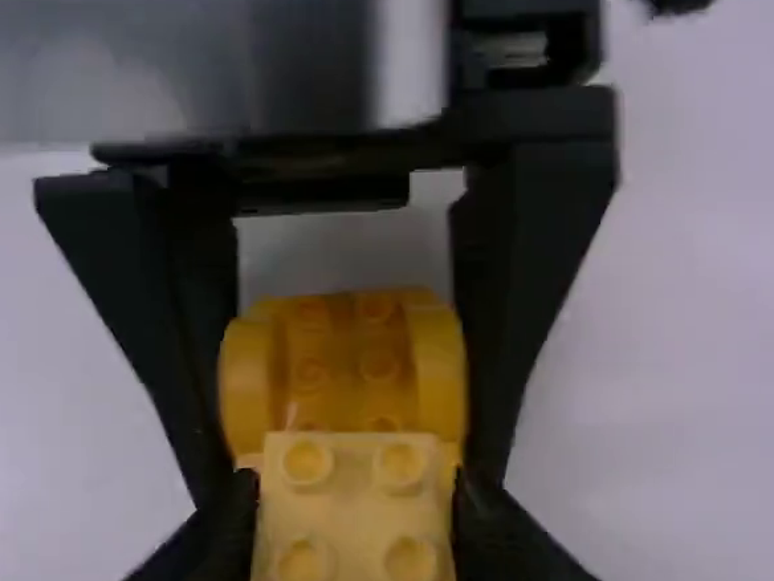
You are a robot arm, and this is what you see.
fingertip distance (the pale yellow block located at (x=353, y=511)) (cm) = 0.7
